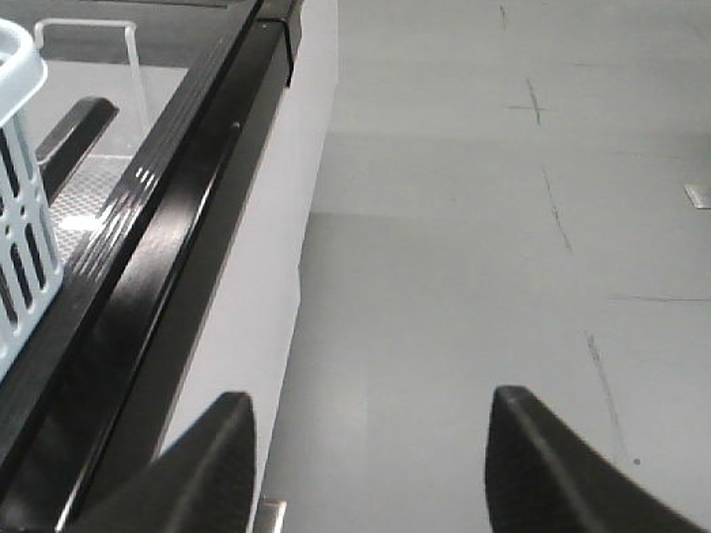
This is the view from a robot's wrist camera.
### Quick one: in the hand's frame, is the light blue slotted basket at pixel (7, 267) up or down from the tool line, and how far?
down: 2.1 inches

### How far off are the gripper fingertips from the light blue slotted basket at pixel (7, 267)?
11.4 inches

